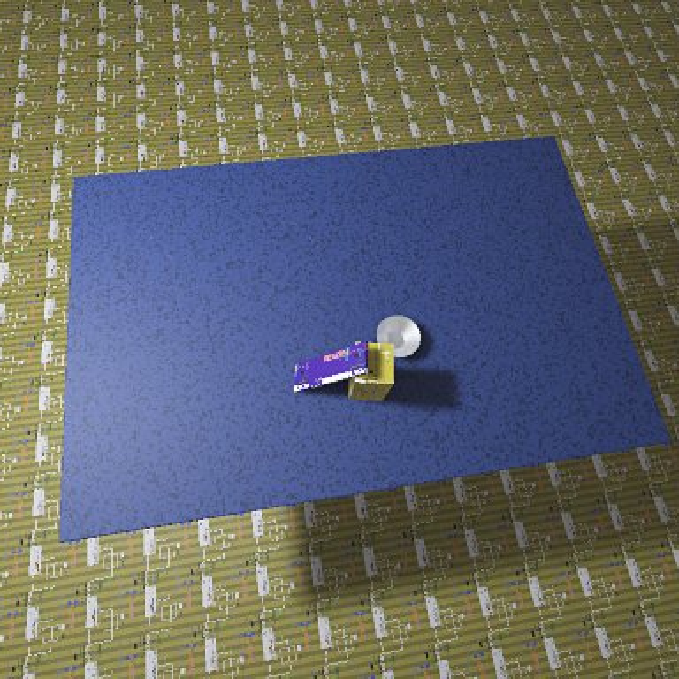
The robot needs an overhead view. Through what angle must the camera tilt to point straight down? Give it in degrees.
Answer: 20 degrees
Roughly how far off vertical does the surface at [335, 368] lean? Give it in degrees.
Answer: 37 degrees
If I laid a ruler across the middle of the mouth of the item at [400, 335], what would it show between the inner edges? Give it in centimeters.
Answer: 8.5 centimetres
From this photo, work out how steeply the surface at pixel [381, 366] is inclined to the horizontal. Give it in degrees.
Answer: 0 degrees
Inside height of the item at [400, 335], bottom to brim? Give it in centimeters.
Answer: 2.7 centimetres
